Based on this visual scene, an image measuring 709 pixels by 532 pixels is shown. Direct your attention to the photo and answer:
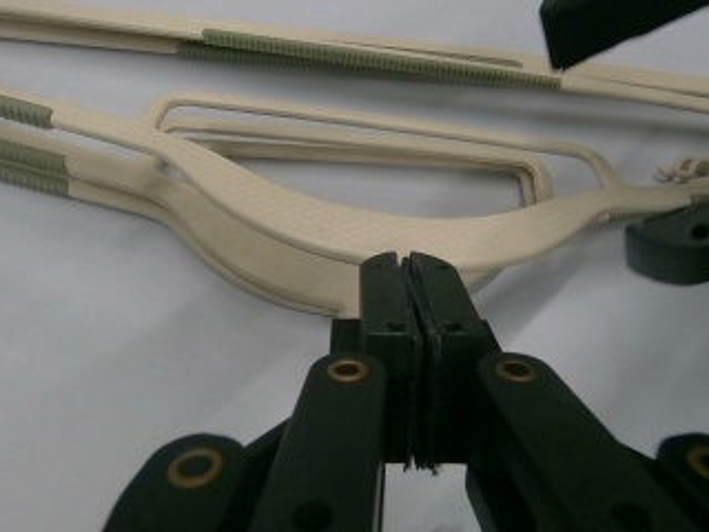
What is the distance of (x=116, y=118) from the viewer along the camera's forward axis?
12.9cm

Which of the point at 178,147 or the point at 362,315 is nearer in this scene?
the point at 362,315

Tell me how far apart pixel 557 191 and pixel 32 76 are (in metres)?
0.22

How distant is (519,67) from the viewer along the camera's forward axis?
0.22 m

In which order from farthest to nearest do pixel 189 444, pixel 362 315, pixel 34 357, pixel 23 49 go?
pixel 23 49 > pixel 34 357 > pixel 362 315 > pixel 189 444

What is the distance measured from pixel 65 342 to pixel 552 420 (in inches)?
5.72

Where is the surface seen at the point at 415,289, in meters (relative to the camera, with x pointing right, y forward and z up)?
(0.012, 0.093, -0.004)

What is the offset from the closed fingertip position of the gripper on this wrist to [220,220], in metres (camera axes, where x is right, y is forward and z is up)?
(-0.055, 0.050, 0.023)

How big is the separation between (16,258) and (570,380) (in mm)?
191

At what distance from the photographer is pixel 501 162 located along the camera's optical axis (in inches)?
7.73

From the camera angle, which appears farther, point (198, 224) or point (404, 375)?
point (198, 224)

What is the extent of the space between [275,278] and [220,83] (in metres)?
0.10

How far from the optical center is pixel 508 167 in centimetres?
19.9

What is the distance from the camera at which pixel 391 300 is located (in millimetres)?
86

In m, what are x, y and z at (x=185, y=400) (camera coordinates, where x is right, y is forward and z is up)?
(-0.052, 0.146, -0.041)

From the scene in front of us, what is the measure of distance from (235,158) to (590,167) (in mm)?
151

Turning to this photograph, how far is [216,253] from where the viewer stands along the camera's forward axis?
0.16 metres

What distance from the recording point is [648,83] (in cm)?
23.4

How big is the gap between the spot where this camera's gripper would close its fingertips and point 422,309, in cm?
2.7

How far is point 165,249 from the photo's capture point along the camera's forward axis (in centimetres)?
16.8

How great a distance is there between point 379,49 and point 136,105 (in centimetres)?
10.7

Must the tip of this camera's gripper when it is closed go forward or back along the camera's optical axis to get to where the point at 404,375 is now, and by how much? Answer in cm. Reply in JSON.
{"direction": "back", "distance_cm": 3.5}

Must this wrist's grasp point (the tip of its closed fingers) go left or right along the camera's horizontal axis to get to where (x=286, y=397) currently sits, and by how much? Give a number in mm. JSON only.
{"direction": "left", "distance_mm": 31}

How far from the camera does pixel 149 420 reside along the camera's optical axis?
0.14 m

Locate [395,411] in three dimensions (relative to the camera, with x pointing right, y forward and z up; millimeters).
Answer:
(7, 79, -24)

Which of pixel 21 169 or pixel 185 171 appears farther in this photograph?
pixel 21 169

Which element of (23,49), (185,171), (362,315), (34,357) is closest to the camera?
(362,315)
